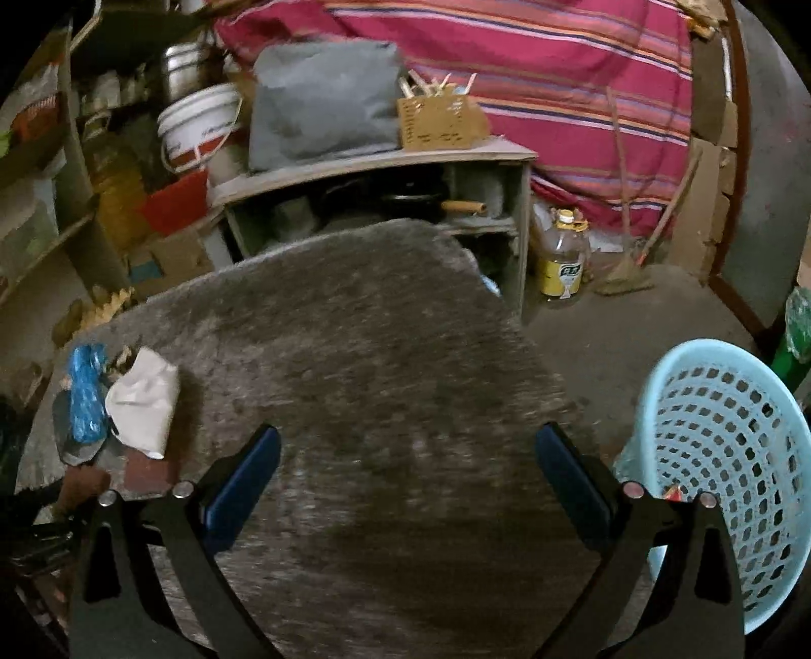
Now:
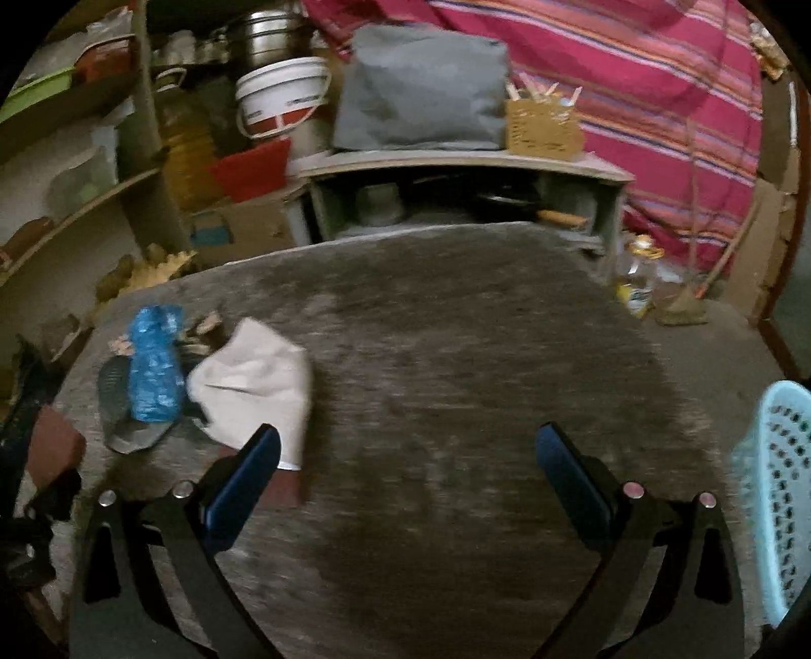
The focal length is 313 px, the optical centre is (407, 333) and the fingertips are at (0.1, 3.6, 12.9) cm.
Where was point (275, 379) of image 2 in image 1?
[153, 393]
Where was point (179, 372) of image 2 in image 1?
[102, 400]
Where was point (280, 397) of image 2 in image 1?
[155, 406]
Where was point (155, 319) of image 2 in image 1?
[86, 357]
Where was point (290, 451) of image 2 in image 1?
[159, 445]
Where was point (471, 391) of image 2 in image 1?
[298, 388]
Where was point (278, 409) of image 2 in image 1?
[154, 415]
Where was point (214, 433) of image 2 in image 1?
[123, 440]
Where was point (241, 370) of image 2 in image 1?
[134, 388]
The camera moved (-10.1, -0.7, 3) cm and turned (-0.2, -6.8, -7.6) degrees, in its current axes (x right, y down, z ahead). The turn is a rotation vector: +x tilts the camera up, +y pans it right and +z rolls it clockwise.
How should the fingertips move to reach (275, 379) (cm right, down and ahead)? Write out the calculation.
Same point in image 1: (153, 393)
Lens distortion: too large to triangulate
Estimated depth ≈ 17.4 cm
Right of the camera ≈ -7.8 cm
Down from the camera ≈ 2.8 cm
From the fingertips = (right, down, depth) − fingertips = (-7.8, 2.8, 17.4) − (0.1, 3.6, 12.9) = (-7.9, -0.8, 4.5) cm
Is that point where the fingertips would close? no
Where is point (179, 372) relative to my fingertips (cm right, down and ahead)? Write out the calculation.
Same point in image 1: (102, 400)
Lens distortion: too large to triangulate
Estimated depth ≈ 17.8 cm
Right of the camera ≈ -16.2 cm
Down from the camera ≈ 2.8 cm
From the fingertips = (right, down, depth) − fingertips = (-16.2, 2.8, 17.8) − (0.1, 3.6, 12.9) = (-16.3, -0.8, 4.9) cm
Is that point where the fingertips would close? no
